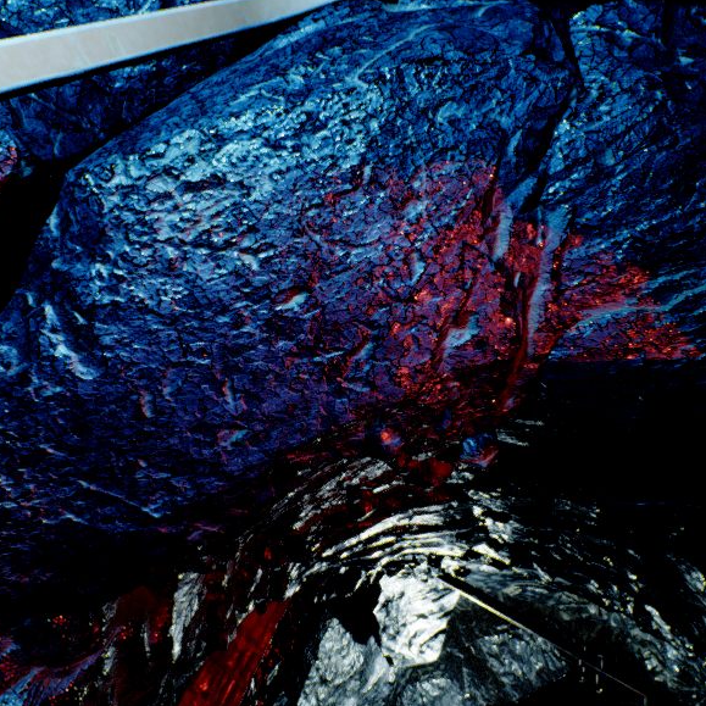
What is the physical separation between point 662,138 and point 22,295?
2.71 m

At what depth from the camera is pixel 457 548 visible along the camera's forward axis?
4600 mm

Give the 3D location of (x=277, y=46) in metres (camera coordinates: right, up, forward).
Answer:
(-0.33, 1.32, 1.70)

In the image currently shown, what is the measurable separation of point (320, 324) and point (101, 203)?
950 millimetres

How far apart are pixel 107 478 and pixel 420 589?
26.9ft

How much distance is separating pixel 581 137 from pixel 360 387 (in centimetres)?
139

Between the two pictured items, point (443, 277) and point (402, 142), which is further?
point (443, 277)

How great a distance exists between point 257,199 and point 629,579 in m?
5.09

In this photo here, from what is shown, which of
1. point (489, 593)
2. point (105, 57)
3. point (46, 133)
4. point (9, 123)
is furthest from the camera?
point (489, 593)

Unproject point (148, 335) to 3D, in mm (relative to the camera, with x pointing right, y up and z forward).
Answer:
(-870, 70, 1632)

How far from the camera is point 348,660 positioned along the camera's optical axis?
1111 centimetres

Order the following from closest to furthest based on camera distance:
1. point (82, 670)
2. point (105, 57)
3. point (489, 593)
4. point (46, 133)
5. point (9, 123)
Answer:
1. point (105, 57)
2. point (9, 123)
3. point (46, 133)
4. point (82, 670)
5. point (489, 593)

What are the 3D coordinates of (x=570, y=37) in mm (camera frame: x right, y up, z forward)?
(911, 1327, 1693)

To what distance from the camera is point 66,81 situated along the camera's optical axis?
1.41 m

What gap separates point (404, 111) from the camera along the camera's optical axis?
4.88 ft

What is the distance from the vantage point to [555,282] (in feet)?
6.11

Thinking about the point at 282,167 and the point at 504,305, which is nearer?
the point at 282,167

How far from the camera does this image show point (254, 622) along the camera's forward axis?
4.41m

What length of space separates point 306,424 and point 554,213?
1.47 metres

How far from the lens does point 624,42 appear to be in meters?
1.62

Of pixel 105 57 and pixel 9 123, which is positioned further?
pixel 9 123

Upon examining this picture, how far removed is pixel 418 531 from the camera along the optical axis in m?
4.06

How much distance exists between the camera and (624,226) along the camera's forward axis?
1728 millimetres
